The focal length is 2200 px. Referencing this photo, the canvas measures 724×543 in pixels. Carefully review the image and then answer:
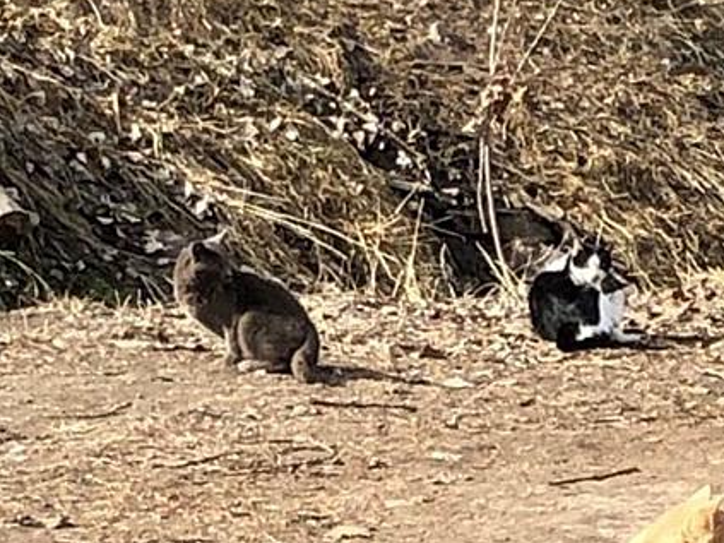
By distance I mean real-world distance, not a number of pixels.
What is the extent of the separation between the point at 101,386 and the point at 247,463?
1.14 metres

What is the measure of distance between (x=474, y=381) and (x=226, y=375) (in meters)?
0.91

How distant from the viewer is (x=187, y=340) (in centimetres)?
875

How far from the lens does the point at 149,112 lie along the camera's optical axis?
1150cm

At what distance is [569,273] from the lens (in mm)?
8562

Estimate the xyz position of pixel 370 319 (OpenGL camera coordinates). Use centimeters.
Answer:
(4, -20, -913)

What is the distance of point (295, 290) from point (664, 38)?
400 centimetres

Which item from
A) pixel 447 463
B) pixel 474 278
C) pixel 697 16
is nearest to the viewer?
pixel 447 463

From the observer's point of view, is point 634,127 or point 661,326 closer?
point 661,326

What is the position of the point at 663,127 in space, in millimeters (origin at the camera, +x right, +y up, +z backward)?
(1710, 817, -12475)

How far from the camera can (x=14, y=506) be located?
21.7ft

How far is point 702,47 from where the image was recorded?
1337 centimetres

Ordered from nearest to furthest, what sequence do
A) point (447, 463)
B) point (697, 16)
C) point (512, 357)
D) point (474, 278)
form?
point (447, 463) → point (512, 357) → point (474, 278) → point (697, 16)

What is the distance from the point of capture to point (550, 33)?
13.2m

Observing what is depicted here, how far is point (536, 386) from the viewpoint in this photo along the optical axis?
8.02m

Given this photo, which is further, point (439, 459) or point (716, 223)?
point (716, 223)

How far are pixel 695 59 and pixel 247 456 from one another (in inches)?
269

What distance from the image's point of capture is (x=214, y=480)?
6.87 metres

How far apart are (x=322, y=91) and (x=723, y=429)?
520 cm

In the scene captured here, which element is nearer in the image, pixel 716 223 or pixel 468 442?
pixel 468 442

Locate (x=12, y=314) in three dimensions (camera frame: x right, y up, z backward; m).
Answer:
(-1.45, -0.18, -9.22)

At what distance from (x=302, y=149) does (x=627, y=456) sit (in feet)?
15.8

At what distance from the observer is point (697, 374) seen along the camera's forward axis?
818 centimetres
